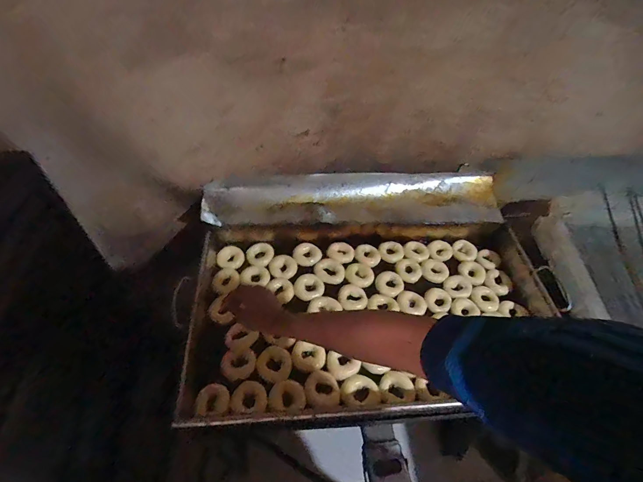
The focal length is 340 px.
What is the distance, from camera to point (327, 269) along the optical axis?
921 millimetres

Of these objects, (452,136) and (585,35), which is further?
(452,136)

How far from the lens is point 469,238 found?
987mm

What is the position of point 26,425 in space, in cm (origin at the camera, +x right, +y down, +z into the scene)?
(-75.6, 47.3, 86.4)

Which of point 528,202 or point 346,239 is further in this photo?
point 528,202

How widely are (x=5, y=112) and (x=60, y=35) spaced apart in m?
0.205

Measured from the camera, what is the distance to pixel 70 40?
0.629 metres

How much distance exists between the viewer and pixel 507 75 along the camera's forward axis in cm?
79.4

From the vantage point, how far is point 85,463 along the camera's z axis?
950 mm

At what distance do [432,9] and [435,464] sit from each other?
1549mm

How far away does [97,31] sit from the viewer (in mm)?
621

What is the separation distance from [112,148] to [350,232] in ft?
2.058

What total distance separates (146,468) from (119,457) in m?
0.093

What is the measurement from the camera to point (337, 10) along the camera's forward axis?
2.041 feet

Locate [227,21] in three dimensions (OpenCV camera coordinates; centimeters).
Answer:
(-17.4, -40.6, 62.4)

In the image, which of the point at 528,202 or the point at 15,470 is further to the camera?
the point at 528,202

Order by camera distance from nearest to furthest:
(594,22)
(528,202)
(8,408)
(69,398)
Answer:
1. (594,22)
2. (8,408)
3. (69,398)
4. (528,202)

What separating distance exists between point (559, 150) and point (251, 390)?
1.138 meters

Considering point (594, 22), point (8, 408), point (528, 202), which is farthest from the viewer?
point (528, 202)

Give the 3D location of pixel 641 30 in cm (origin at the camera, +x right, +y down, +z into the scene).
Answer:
(66.9, -43.8, 70.4)

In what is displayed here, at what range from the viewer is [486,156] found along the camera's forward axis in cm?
95.4

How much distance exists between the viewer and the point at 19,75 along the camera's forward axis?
651mm

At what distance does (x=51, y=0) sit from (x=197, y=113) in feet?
0.942
